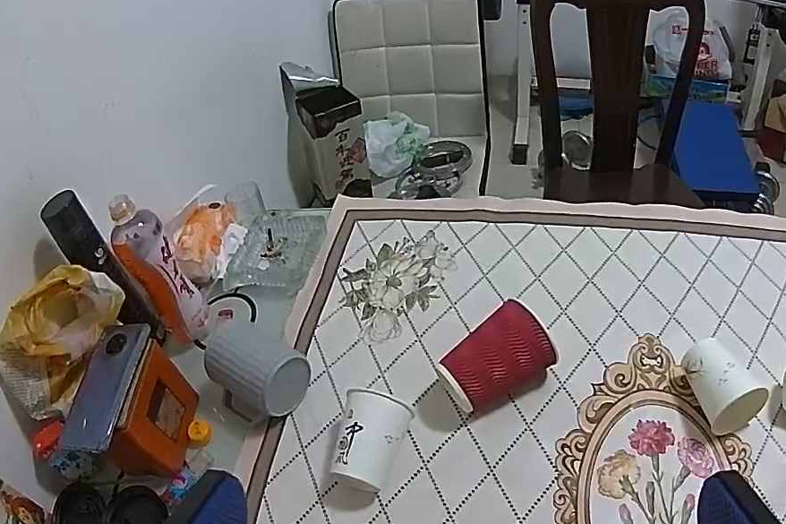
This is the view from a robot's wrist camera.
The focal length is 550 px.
Query: Tell me the distance from the viewpoint to the white paper cup at pixel <730, 394>. Give it in millimeters. Reply in plain English.
Result: From the viewpoint of this photo, the white paper cup at pixel <730, 394> is 487 mm away.
Query: How wide must the gripper open to fit around the red paper cup at pixel <507, 354> in millimeters? Reply in plain English.
Result: A gripper closing on the red paper cup at pixel <507, 354> needs an opening of about 74 mm.
Query: Longest visible extent of the red paper cup at pixel <507, 354> in millimeters? Reply in plain English.
Result: From one end to the other, the red paper cup at pixel <507, 354> is roughly 112 mm.
